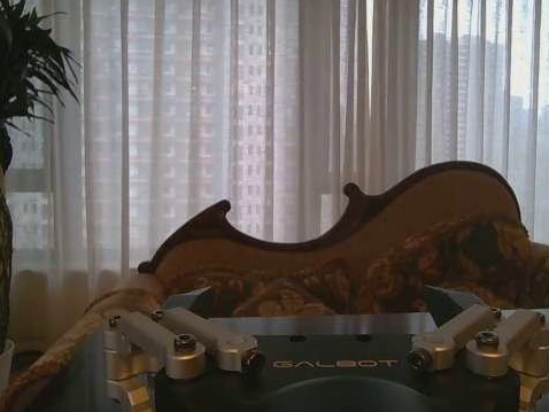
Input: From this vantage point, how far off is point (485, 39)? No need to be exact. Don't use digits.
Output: Two hundred fifty-eight centimetres.
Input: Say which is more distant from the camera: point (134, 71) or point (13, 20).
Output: Point (134, 71).
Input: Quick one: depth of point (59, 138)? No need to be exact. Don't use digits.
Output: Two hundred thirty-nine centimetres.
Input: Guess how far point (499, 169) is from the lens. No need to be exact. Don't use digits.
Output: Two hundred sixty-two centimetres.
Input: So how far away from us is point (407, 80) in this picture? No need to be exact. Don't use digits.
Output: Two hundred fifty-seven centimetres.
